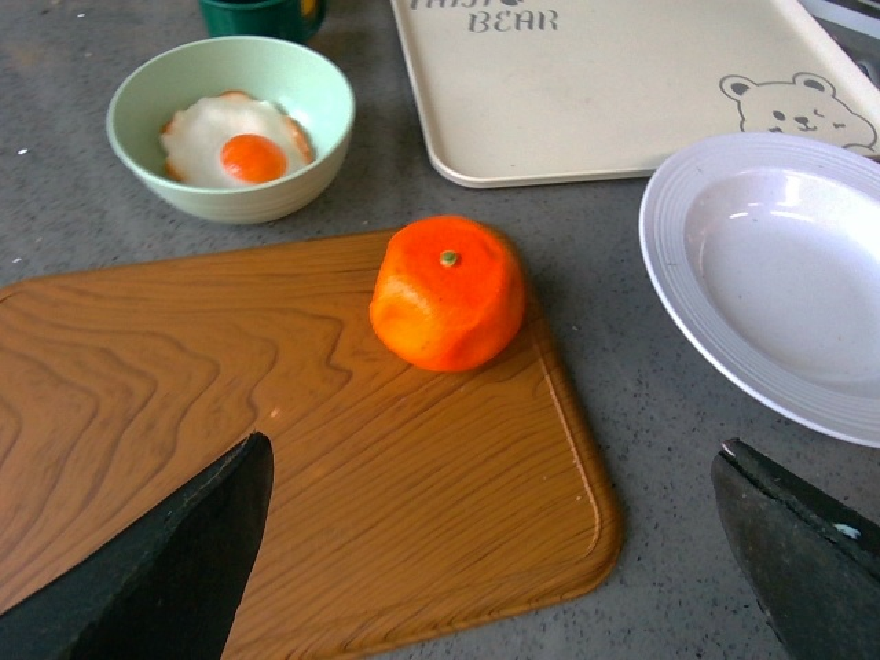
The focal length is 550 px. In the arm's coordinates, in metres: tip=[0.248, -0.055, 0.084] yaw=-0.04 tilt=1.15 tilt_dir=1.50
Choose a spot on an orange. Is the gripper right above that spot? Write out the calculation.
Orange: pixel (450, 294)
Going straight down, the gripper lands at: (420, 601)
Gap right in the image ≈ 0.004 m
Gap up in the image ≈ 0.108 m
Image right, in the arm's axes = (cos(yaw), sin(yaw)) = (cos(-0.04), sin(-0.04)) = (0.999, -0.040)
Image up, in the arm's axes = (-sin(yaw), cos(yaw)) = (0.040, 0.999)
Move = gap right × image right + gap up × image up = 0.004 × (0.999, -0.040) + 0.108 × (0.040, 0.999) = (0.008, 0.108) m
Target = tip + move = (0.248, -0.055) + (0.008, 0.108) = (0.256, 0.053) m
Distance to move = √(0.008² + 0.108²) = 0.108 m
Lined up (within 0.02 m)? 0.108 ≥ 0.02, so no
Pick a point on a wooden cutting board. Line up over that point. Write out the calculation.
Wooden cutting board: pixel (208, 440)
Going straight down, the gripper lands at: (420, 601)
Gap right in the image ≈ -0.099 m
Gap up in the image ≈ 0.063 m
Image right, in the arm's axes = (cos(yaw), sin(yaw)) = (cos(-0.04), sin(-0.04)) = (0.999, -0.040)
Image up, in the arm's axes = (-sin(yaw), cos(yaw)) = (0.040, 0.999)
Move = gap right × image right + gap up × image up = -0.099 × (0.999, -0.040) + 0.063 × (0.040, 0.999) = (-0.096, 0.067) m
Target = tip + move = (0.248, -0.055) + (-0.096, 0.067) = (0.152, 0.012) m
Distance to move = √((-0.096)² + 0.067²) = 0.117 m
Lined up to begin with (within 0.02 m)? 0.117 ≥ 0.02, so no
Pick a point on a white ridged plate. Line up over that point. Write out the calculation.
White ridged plate: pixel (784, 275)
Going straight down, the gripper lands at: (420, 601)
Gap right in the image ≈ 0.213 m
Gap up in the image ≈ 0.184 m
Image right, in the arm's axes = (cos(yaw), sin(yaw)) = (cos(-0.04), sin(-0.04)) = (0.999, -0.040)
Image up, in the arm's axes = (-sin(yaw), cos(yaw)) = (0.040, 0.999)
Move = gap right × image right + gap up × image up = 0.213 × (0.999, -0.040) + 0.184 × (0.040, 0.999) = (0.220, 0.175) m
Target = tip + move = (0.248, -0.055) + (0.220, 0.175) = (0.468, 0.120) m
Distance to move = √(0.220² + 0.175²) = 0.281 m
Lined up to begin with (within 0.02 m)? 0.281 ≥ 0.02, so no
